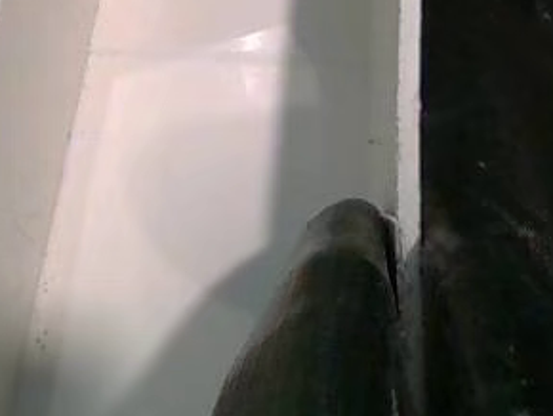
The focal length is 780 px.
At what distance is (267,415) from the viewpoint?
63 mm

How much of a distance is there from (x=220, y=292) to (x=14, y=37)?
0.180 feet

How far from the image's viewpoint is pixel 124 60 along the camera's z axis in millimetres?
143

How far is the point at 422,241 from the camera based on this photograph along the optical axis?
0.088 m

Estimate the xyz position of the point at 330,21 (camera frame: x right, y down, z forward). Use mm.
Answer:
(10, -33, 134)

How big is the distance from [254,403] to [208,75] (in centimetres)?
7.7

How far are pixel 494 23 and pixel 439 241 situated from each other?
7.6cm

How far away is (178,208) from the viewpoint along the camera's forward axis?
0.137 metres

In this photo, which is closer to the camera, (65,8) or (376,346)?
(376,346)

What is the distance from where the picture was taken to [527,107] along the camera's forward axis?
0.131 meters

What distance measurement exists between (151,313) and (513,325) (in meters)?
0.074

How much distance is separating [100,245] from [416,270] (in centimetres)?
7.2

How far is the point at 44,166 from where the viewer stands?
13.7 cm

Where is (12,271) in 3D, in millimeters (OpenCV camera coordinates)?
(-41, 10, 124)

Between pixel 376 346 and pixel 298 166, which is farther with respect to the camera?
pixel 298 166

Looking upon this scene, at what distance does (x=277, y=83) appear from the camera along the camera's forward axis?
0.128 meters

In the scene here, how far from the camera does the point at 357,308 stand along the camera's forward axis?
2.70 inches

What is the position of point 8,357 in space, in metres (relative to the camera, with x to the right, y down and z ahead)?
(-0.040, 0.022, 0.122)

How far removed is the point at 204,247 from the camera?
13.4cm
